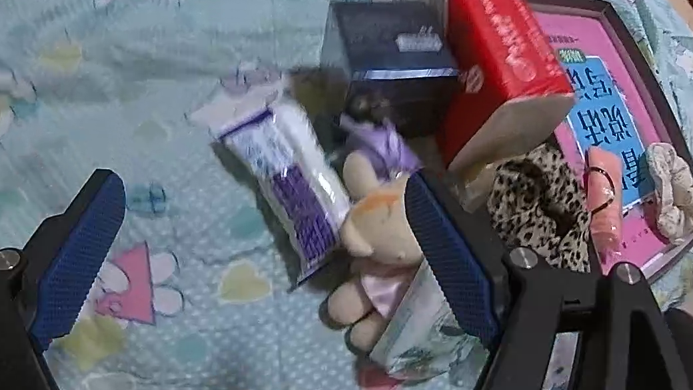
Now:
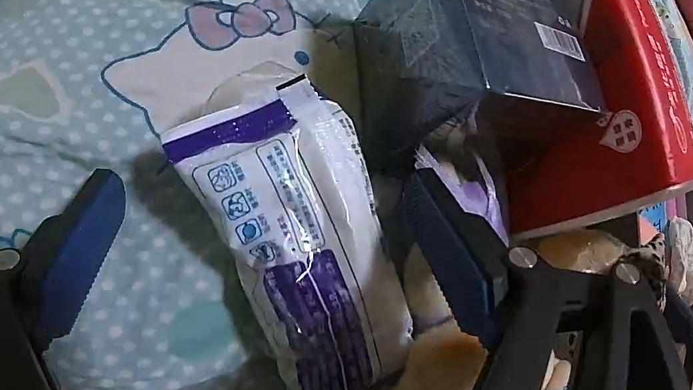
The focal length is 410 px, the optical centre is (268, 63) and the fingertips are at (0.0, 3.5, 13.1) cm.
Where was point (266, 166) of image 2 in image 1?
[263, 133]
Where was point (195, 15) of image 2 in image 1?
[225, 82]
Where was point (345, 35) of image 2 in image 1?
[314, 75]
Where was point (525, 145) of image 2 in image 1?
[422, 107]
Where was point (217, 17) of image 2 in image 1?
[237, 81]
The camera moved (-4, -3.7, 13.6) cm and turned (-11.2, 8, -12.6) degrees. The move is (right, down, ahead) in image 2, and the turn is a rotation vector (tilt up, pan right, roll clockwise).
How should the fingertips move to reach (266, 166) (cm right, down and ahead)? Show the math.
Match in image 1: (263, 133)
Lens distortion: small
Without the rotation = (263, 133) rotated by (11.2, -8, 12.6) degrees = (200, 44)
Shift in y = 44 − 166 = -122 px
Pixels from centre = 44 − 63 = -19 px
Depth = (focal length × move down − pixels from centre × move ahead) / shift = (410 × (-3.7) − (-19) × 13.6) / (-122) = (-1517 − (-258.4)) / (-122) = -1258.6 / (-122) = 10.3 cm
Right of the camera = (x − centre x) × depth / focal length = (266 − 268) × 10.3 / 410 = -0.1 cm
Down from the camera = (y − centre y) × depth / focal length = (166 − 63) × 10.3 / 410 = 2.6 cm
Offset = (right, down, depth) − fingertips = (-0.1, 2.6, 10.3) − (0.0, 3.5, 13.1) = (-0.1, -0.9, -2.8) cm
Would closing now pinch that exact spot? maybe
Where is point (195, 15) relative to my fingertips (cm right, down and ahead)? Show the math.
Match in image 1: (225, 82)
Lens distortion: small
Without the rotation = (225, 82) rotated by (11.2, -8, 12.6) degrees = (171, -15)
Shift in y = -15 − 15 = -30 px
Pixels from centre = -15 − 63 = -78 px
Depth = (focal length × move down − pixels from centre × move ahead) / shift = (410 × (-3.7) − (-78) × 13.6) / (-30) = (-1517 − (-1060.8)) / (-30) = -456.2 / (-30) = 15.2 cm
Right of the camera = (x − centre x) × depth / focal length = (195 − 268) × 15.2 / 410 = -2.7 cm
Down from the camera = (y − centre y) × depth / focal length = (15 − 63) × 15.2 / 410 = -1.8 cm
Offset = (right, down, depth) − fingertips = (-2.7, -1.8, 15.2) − (0.0, 3.5, 13.1) = (-2.7, -5.3, 2.1) cm
Would closing now pinch that exact spot? no
